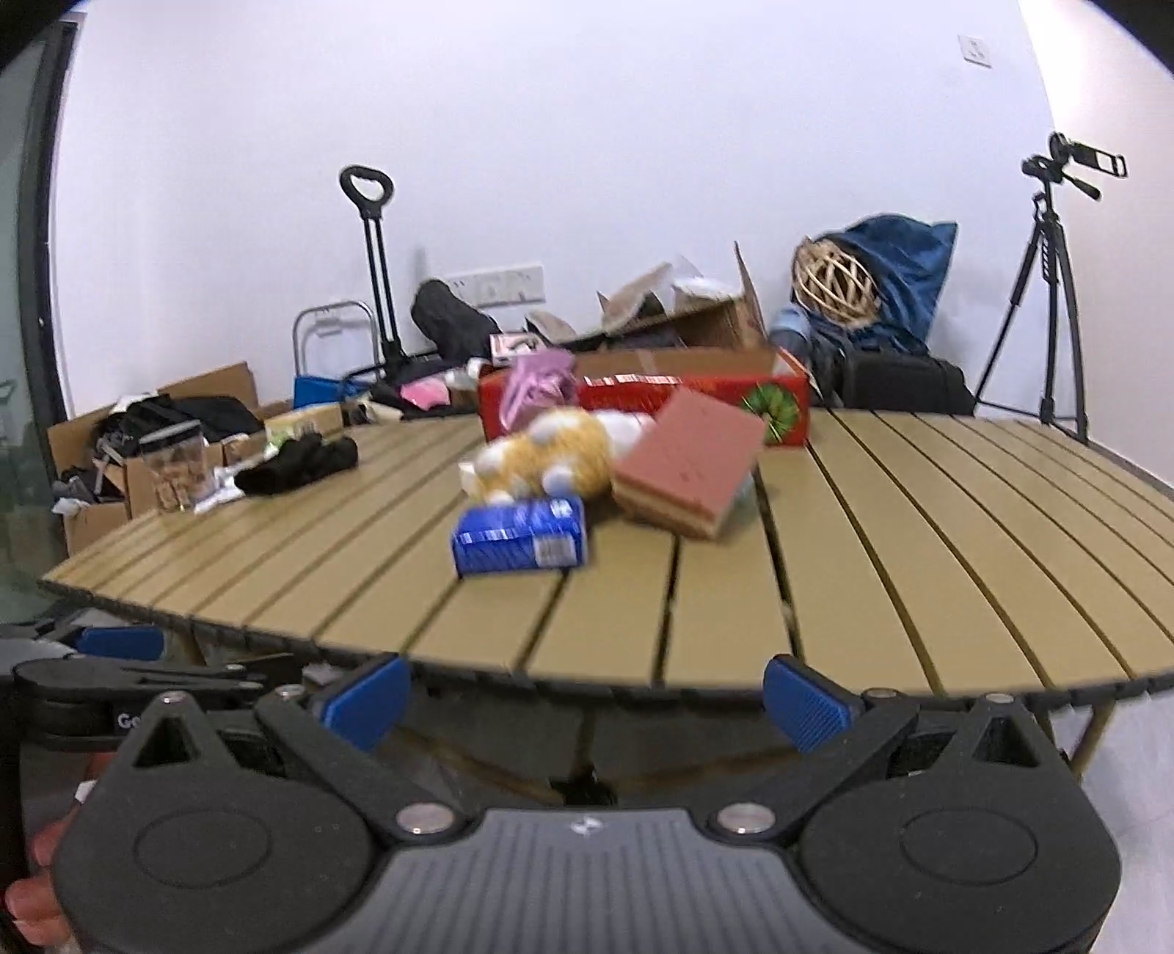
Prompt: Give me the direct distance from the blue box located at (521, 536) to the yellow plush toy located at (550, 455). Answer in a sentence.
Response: A string stretched from the blue box to the yellow plush toy would measure 65 millimetres.

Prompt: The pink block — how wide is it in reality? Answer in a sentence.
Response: The pink block is roughly 76 millimetres across.

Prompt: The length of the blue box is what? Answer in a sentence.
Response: The longest visible dimension of the blue box is 78 millimetres.

